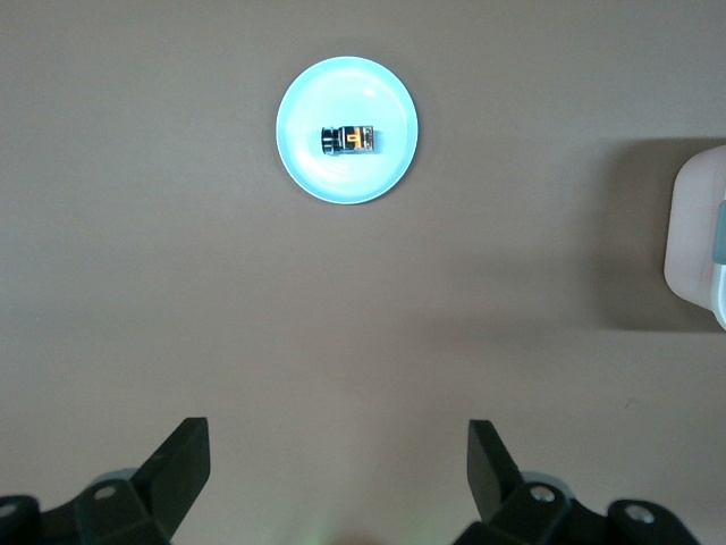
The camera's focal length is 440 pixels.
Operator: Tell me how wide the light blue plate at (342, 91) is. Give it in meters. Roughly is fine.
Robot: approximately 0.18 m
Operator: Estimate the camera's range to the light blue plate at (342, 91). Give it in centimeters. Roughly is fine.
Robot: approximately 57 cm
